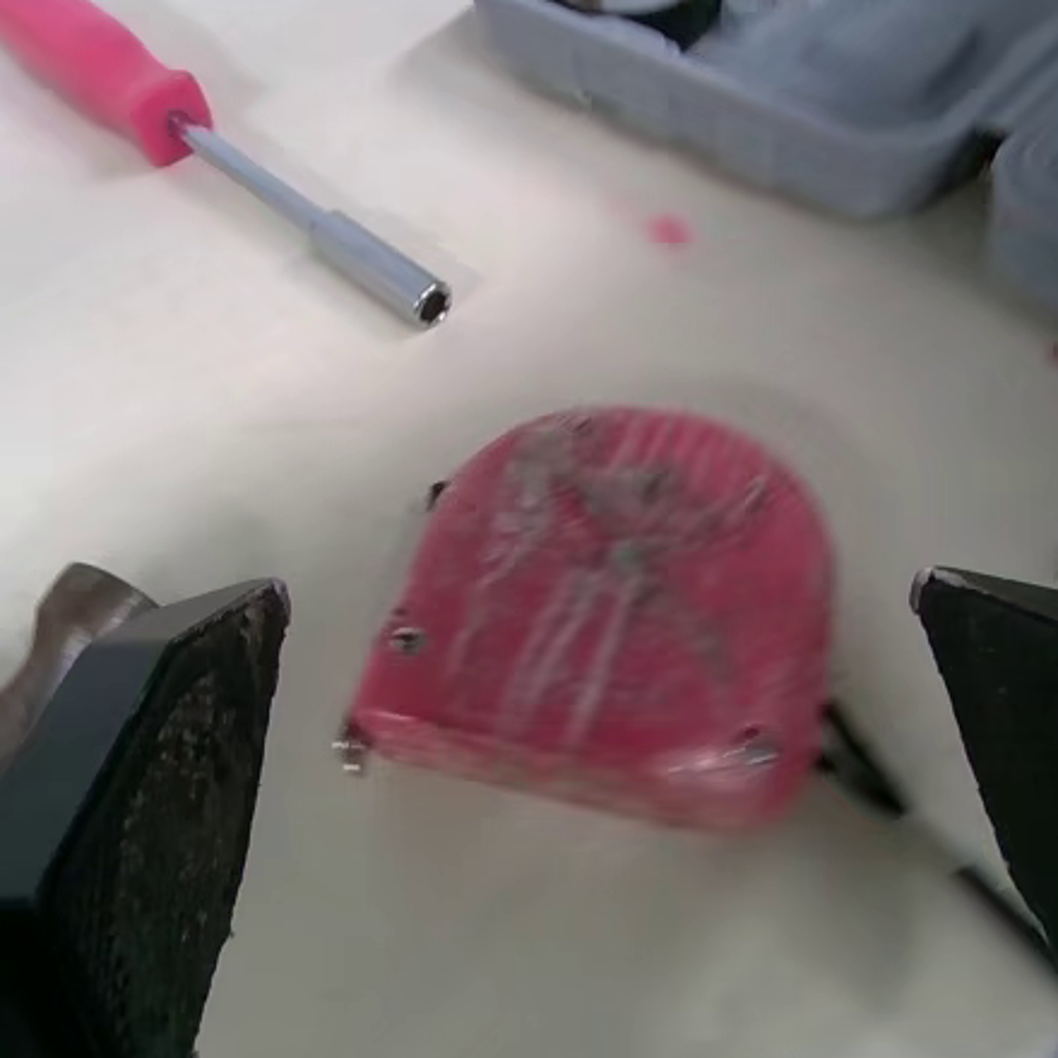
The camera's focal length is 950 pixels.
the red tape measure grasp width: 4.9 centimetres
